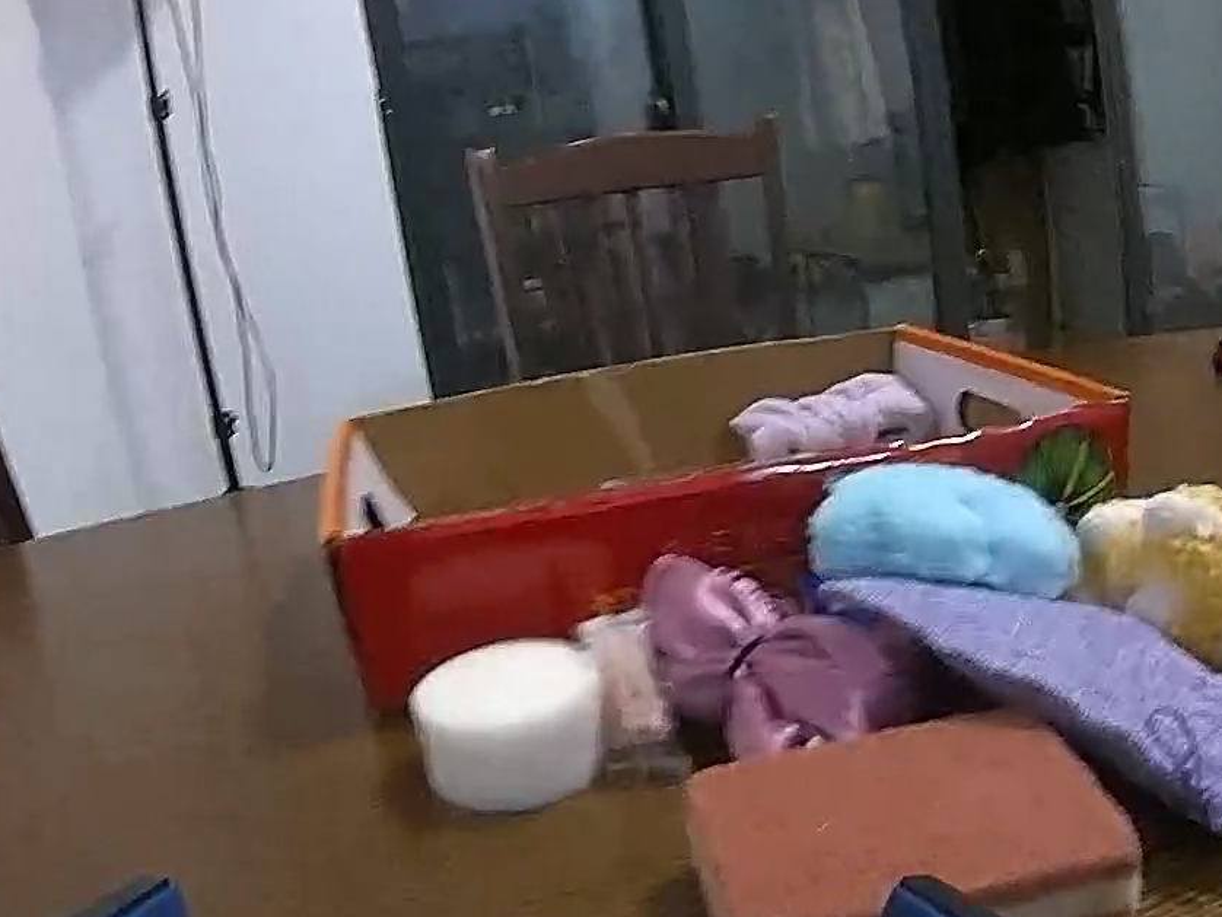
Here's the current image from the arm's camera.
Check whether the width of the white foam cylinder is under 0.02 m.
No.
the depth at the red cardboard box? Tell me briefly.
It's roughly 0.378 m from the lens.
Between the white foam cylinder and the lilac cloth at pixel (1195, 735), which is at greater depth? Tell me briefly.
The more distant is the white foam cylinder.
